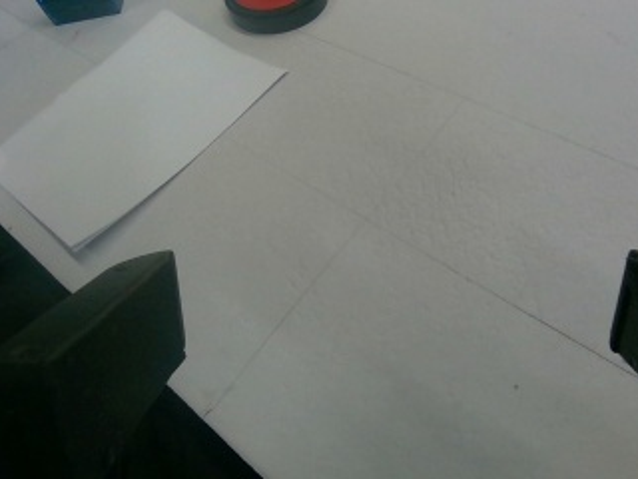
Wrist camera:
Operator: Hey, which is nearer the camera, point x=553, y=192 or point x=296, y=422? Return JSON.
Robot: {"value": "point x=296, y=422"}
Operator: For my depth test, please say which of point x=505, y=98 and point x=405, y=420 is the farther object. Return JSON.
Robot: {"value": "point x=505, y=98"}
Operator: Measured from the camera, is point x=252, y=430 farther than point x=178, y=196? Return JSON.
Robot: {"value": false}
Operator: What's the depth to point x=226, y=212? (in millimetres) Return JSON.
Robot: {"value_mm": 220}
Operator: Measure the straight-line distance from point x=405, y=420 to point x=296, y=422. (in millimetres) Return JSON.
Robot: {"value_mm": 42}
